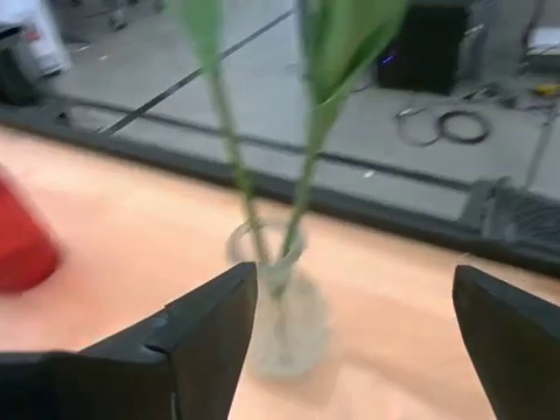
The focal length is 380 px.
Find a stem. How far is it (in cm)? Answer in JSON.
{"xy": [216, 76], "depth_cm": 15.2}
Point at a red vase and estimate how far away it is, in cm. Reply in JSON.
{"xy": [0, 243], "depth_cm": 27.1}
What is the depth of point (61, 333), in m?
0.274
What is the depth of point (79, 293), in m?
0.298
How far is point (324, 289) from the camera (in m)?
0.296
